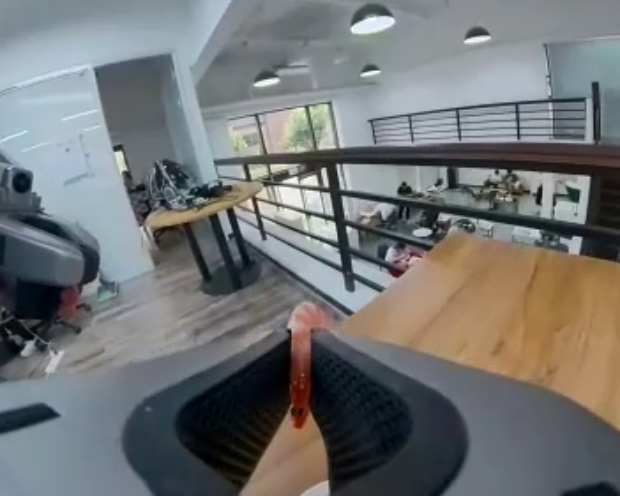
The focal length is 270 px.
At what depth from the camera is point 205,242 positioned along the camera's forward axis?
3.045 m

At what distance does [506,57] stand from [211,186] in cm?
605.6

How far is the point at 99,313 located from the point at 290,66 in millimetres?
5254

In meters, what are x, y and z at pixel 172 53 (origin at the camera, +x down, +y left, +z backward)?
(-1.916, 1.392, -2.064)

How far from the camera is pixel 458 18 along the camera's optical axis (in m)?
3.708

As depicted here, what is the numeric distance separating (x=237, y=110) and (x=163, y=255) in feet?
13.243

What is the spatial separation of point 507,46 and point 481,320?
6.352 metres

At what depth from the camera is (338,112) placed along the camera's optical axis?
266.66 inches

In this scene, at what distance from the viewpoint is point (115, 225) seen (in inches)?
90.25

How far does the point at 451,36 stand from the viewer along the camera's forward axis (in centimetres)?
417.5

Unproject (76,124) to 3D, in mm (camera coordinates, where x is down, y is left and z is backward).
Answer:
(-1098, 2209, -1846)

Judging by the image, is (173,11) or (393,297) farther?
(173,11)

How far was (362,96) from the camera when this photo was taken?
6.997 meters

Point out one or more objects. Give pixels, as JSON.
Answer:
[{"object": "shrimp", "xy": [302, 352]}]

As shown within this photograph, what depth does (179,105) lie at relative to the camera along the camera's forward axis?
2383mm

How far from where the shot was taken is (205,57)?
2.060m

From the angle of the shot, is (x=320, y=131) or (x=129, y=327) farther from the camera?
(x=320, y=131)

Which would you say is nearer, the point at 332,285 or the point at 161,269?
the point at 332,285
